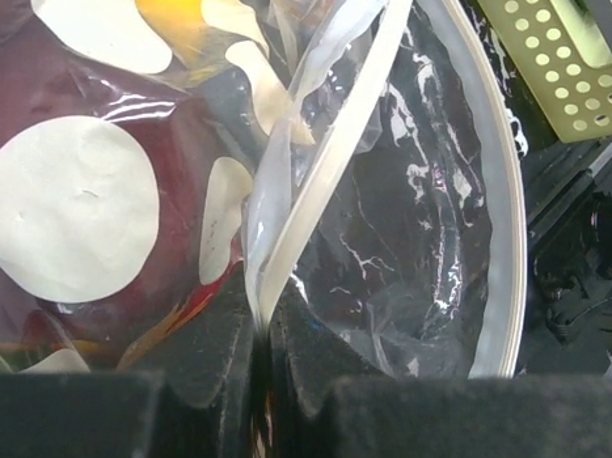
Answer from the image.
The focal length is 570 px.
Query: Give me the depth of the point at (300, 169).
Result: 109 mm
Query: Does the camera see the point at (536, 18) from a shorter distance than the point at (142, 292)?
Result: No
Query: Estimate the distance from the camera to the point at (191, 305).
Result: 112 mm
Query: Estimate depth: the point at (97, 121).
Result: 105 mm
Query: If you measured from the camera, would the point at (560, 158) or the point at (254, 299) be closer?
Result: The point at (254, 299)
Query: Tell me the distance between the point at (254, 299) and the point at (300, 169).
Result: 26 mm
